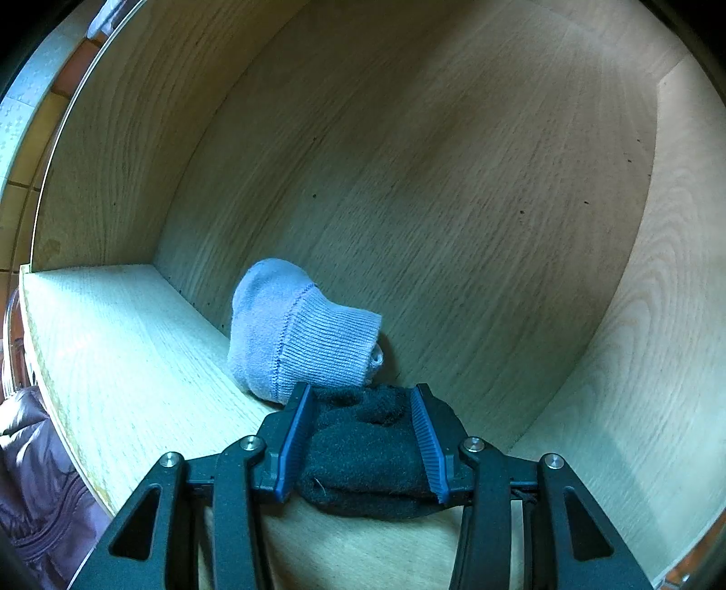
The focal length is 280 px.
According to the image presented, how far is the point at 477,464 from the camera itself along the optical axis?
0.062 meters

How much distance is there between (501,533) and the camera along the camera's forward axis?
1.61 inches

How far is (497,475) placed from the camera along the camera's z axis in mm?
57

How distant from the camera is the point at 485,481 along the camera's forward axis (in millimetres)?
55

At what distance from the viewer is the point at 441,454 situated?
0.222 ft

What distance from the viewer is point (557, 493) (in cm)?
4.8

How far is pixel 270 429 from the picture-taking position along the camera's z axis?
76 mm
